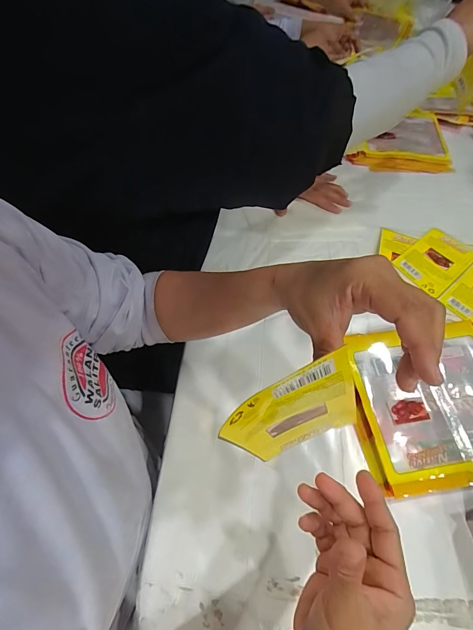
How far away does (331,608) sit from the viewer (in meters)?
0.213

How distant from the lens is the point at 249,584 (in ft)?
1.083

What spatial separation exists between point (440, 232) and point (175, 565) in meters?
0.599

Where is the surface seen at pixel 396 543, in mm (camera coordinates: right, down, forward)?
(106, 150, 239)

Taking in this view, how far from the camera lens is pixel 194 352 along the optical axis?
435mm

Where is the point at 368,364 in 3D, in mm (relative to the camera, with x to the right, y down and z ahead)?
(158, 59, 423)

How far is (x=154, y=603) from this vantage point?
1.036 feet

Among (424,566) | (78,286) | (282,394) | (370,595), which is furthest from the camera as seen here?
(424,566)

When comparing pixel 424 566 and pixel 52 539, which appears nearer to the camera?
pixel 52 539

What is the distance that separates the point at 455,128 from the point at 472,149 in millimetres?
62

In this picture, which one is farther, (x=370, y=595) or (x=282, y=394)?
(x=370, y=595)

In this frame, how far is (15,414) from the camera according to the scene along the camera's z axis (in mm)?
199

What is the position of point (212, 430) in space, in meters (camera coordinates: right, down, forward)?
(-0.028, 0.130, 0.398)

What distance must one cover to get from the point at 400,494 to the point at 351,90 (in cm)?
40.3

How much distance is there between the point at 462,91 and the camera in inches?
23.33

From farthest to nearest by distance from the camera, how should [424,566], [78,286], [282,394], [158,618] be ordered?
[424,566], [158,618], [78,286], [282,394]

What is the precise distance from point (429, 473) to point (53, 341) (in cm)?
38.2

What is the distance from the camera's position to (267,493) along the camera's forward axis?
0.367 meters

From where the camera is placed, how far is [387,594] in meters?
0.223

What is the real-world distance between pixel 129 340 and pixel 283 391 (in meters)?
0.200

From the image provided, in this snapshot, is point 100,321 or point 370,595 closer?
point 370,595

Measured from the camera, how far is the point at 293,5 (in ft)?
3.567

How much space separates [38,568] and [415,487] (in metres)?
0.339
